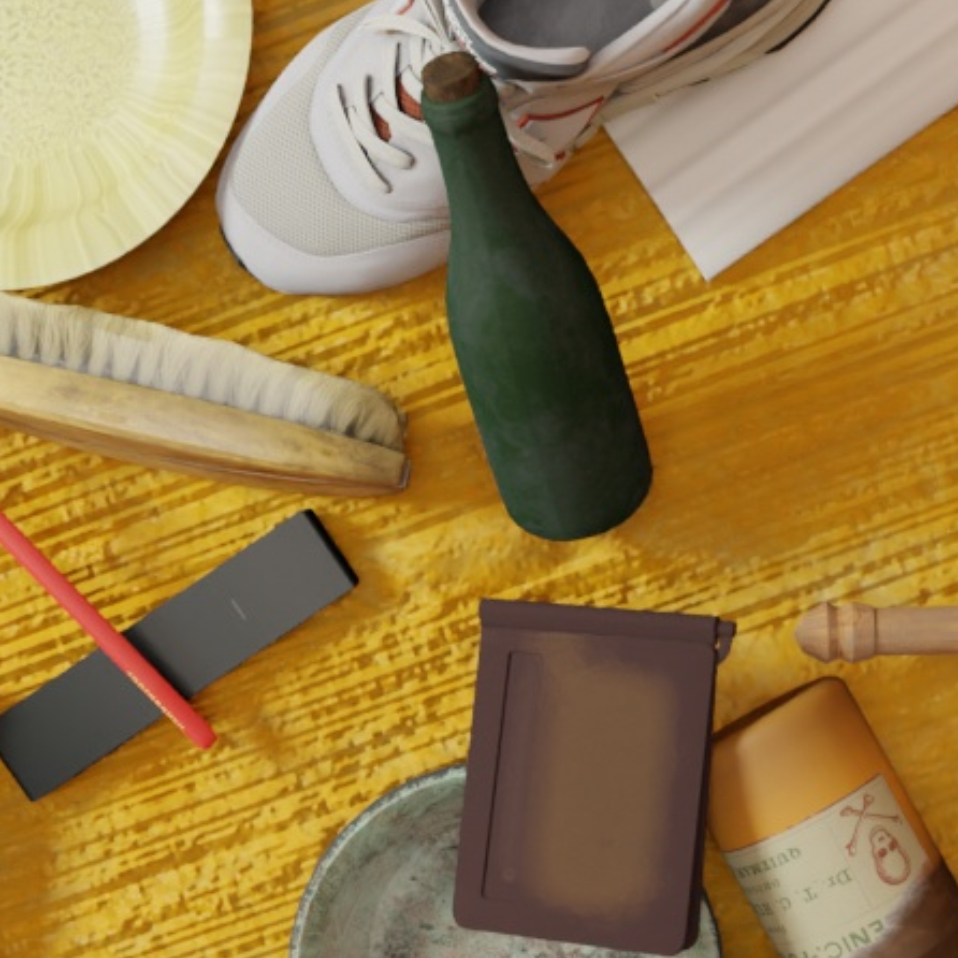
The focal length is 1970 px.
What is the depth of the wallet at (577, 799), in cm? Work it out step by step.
Edges: (608, 607), (577, 944)
Actual size ≈ 11.6 cm
Size in pixels = √((608 - 577)² + (944 - 607)²) = 338 px
Depth = focal length · actual size / size in pixels = 1970 · 11.6 / 338 = 67.6 cm
